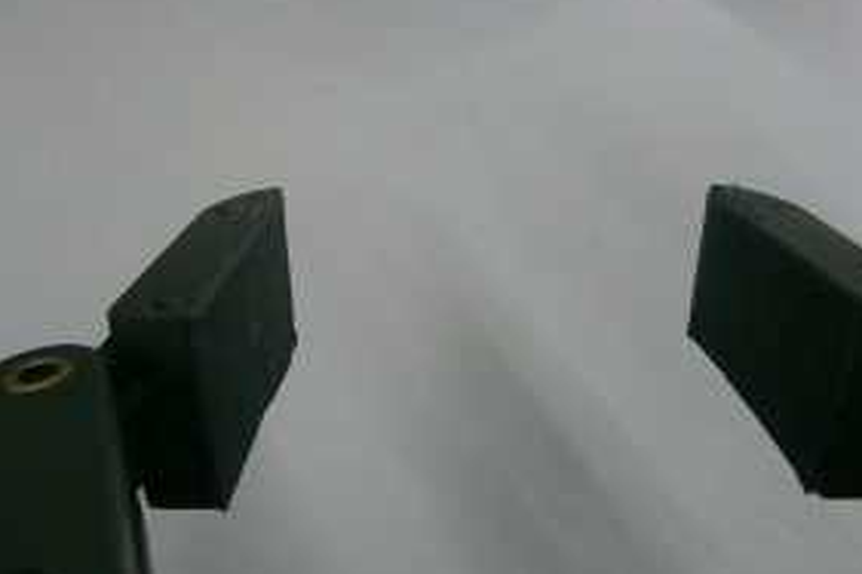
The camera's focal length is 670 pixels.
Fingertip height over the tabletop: 46 millimetres
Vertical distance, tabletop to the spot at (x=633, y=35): 0 millimetres
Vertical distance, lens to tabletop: 146 millimetres
